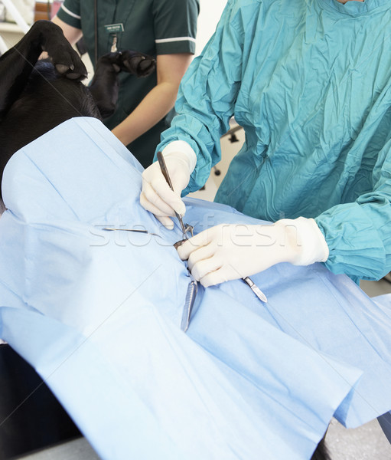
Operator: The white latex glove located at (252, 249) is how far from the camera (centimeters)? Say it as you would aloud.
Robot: Eighty-three centimetres
